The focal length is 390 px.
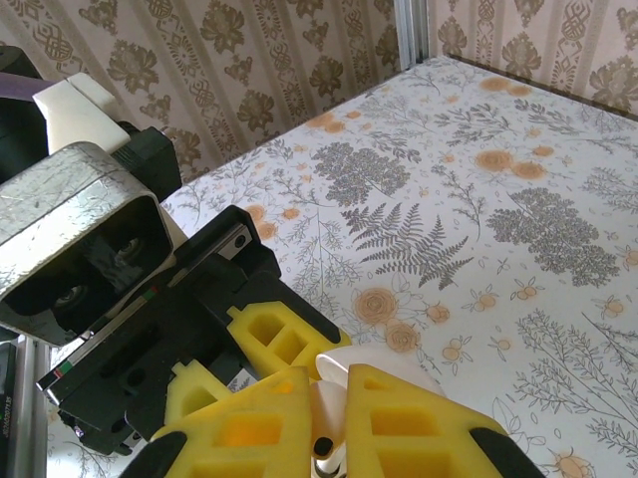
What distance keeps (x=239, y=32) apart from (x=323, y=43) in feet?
0.482

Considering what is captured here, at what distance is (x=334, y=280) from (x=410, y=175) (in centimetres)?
17.4

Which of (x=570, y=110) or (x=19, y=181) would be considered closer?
(x=19, y=181)

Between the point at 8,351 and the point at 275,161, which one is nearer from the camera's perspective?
the point at 8,351

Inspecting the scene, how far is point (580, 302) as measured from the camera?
320 mm

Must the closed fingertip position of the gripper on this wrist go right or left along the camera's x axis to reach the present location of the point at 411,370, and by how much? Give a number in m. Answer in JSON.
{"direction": "right", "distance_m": 0.023}

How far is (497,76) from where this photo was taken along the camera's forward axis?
0.587 meters

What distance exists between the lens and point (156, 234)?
106mm

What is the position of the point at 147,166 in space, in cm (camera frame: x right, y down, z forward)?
(-4.7, -1.9, 10.5)

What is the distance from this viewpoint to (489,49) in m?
0.604

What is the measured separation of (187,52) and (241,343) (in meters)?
0.561

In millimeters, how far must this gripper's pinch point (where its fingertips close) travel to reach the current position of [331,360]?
13

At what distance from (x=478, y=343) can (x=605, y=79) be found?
39.0 cm

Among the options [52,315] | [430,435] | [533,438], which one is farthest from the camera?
[533,438]

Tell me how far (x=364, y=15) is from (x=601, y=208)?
498mm

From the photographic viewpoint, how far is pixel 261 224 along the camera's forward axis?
48.7cm

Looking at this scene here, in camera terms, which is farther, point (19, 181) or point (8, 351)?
point (8, 351)

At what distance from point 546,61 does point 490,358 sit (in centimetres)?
44.1

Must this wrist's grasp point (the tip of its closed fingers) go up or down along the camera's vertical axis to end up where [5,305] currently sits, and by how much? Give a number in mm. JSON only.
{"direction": "up", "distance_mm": 22}

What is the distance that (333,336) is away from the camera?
0.444 ft

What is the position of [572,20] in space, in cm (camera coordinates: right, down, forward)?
(30.8, -26.8, 47.2)

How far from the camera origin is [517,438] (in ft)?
0.873

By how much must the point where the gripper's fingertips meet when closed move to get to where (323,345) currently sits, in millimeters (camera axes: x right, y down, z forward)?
(-1, 1, 40)

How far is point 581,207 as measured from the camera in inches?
15.16

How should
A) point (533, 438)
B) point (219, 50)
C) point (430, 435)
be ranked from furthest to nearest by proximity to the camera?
point (219, 50)
point (533, 438)
point (430, 435)

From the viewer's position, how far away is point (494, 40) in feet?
1.924

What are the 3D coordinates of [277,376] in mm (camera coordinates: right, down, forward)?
(-10, 30, 84)
